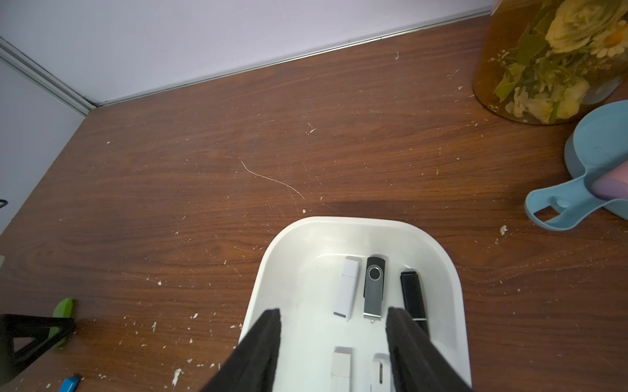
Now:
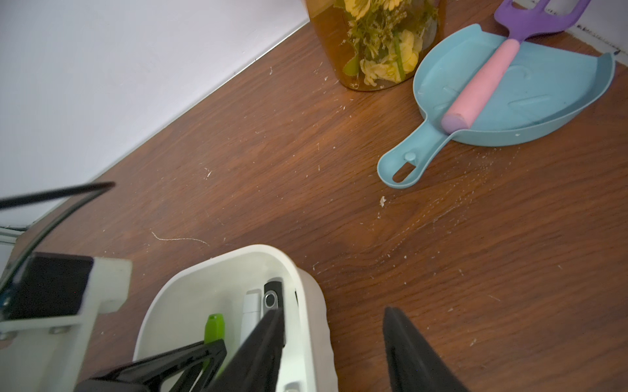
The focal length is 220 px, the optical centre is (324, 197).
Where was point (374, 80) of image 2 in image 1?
[522, 112]
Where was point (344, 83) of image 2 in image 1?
[483, 101]
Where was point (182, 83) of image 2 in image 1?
[303, 32]
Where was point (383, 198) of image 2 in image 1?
[504, 227]
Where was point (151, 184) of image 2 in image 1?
[245, 116]
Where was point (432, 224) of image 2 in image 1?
[554, 272]
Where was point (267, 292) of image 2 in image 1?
[372, 265]
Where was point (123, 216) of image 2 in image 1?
[210, 134]
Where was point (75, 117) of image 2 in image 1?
[196, 24]
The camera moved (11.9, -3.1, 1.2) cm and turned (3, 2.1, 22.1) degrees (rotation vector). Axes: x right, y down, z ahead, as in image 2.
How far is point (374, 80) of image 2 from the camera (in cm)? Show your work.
Same point in image 1: (522, 112)
Lens distortion: small, but non-square pixels can throw off triangulation
Depth by eye ≈ 27.3 cm
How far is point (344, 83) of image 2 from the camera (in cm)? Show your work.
Same point in image 1: (483, 101)
Lens distortion: small, but non-square pixels can throw off triangulation
Depth by eye ≈ 29.7 cm
